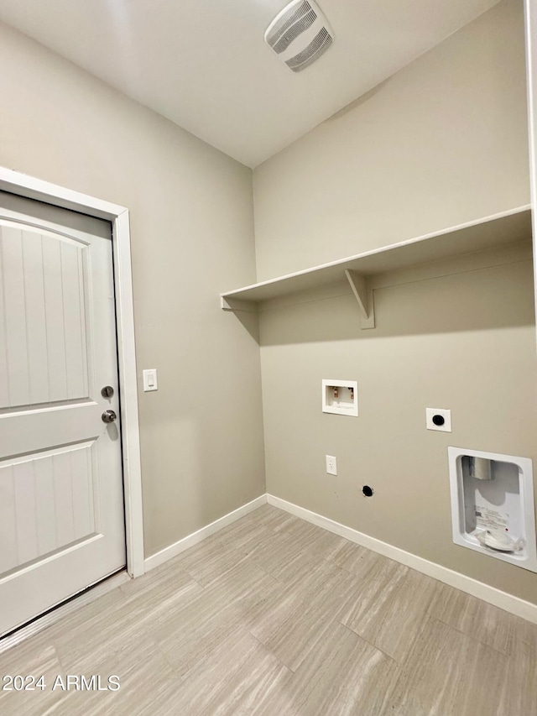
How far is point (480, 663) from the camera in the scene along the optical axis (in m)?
1.09

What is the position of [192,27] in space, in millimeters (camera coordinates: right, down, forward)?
(-344, -1498, 1329)

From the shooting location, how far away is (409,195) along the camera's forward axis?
5.09 feet

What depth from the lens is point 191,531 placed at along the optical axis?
1842 mm

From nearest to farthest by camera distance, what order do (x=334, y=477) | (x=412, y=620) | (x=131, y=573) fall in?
(x=412, y=620), (x=131, y=573), (x=334, y=477)

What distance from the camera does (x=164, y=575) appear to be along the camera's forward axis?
5.26ft

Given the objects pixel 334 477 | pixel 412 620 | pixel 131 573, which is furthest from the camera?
pixel 334 477

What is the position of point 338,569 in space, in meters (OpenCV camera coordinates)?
(0.38, 1.15, 1.60)

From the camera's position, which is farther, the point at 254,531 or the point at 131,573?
the point at 254,531

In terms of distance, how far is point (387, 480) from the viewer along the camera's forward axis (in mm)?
1678

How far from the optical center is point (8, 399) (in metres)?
1.29

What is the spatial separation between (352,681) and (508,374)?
1.35 meters

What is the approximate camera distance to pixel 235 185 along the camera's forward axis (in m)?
2.22

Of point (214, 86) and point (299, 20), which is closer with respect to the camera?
point (299, 20)

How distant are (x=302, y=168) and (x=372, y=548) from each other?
97.3 inches

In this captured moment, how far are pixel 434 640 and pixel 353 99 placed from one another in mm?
2729

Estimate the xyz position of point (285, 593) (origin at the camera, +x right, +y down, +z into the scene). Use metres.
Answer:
(0.09, 1.16, 1.45)

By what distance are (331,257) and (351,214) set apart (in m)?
0.27

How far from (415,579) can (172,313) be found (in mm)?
1972

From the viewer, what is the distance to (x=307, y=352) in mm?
2023

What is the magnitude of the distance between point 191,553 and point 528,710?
1.54 meters

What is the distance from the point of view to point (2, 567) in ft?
4.14

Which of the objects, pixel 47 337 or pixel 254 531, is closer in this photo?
pixel 47 337
